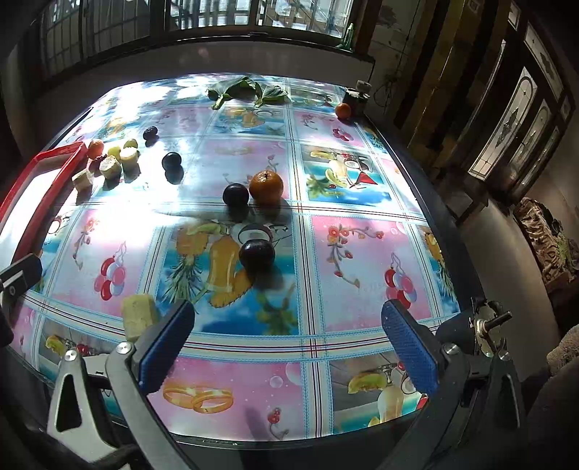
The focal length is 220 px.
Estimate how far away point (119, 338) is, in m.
0.13
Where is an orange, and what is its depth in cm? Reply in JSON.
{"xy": [266, 186], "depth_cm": 22.6}
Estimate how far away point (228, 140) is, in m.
0.32
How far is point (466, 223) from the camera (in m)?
1.22
